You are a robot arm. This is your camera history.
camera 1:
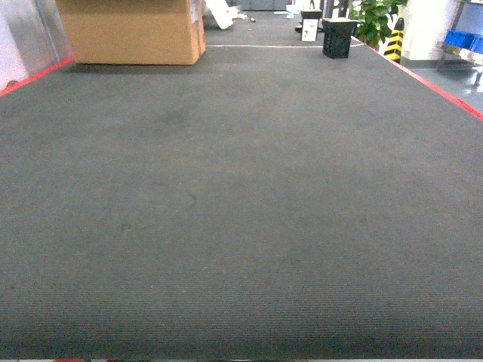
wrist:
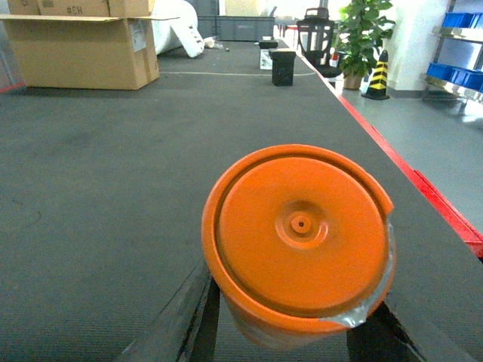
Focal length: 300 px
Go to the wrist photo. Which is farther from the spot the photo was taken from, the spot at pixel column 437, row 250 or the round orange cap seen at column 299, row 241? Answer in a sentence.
Out of the spot at pixel column 437, row 250 and the round orange cap seen at column 299, row 241, the one further from the camera is the spot at pixel column 437, row 250.
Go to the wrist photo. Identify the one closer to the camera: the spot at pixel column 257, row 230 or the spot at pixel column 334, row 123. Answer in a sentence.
Between the spot at pixel column 257, row 230 and the spot at pixel column 334, row 123, the one that comes first in depth is the spot at pixel column 257, row 230.
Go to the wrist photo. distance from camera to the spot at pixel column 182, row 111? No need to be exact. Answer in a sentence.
The range from the camera to the spot at pixel column 182, row 111 is 97 centimeters.
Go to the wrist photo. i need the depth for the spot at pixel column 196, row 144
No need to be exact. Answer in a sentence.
The scene depth at the spot at pixel column 196, row 144 is 74 centimeters.
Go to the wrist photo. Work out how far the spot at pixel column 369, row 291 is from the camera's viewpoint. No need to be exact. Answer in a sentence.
From the lens, the spot at pixel column 369, row 291 is about 7 centimeters away.
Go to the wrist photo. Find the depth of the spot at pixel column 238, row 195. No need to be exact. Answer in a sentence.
The estimated depth of the spot at pixel column 238, row 195 from the camera is 7 centimeters.
